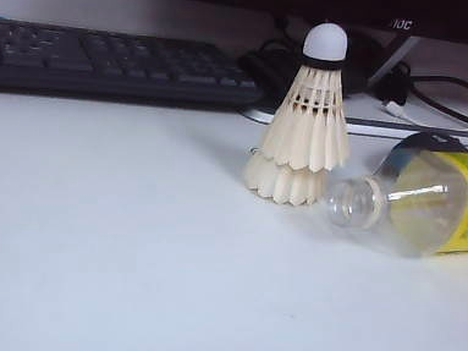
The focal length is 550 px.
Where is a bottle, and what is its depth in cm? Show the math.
Position in the image: (429, 203)
Edges: (442, 252), (449, 153)
Span in pixels = sqrt((449 - 442)^2 + (252 - 153)^2) = 99 px
Actual span: about 6.2 cm
Distance = focal length * actual span / span in pixels = 550 * 6.2 / 99 = 34.4 cm
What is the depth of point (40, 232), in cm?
29.5
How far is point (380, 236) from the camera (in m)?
0.350
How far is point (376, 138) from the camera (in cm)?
52.9
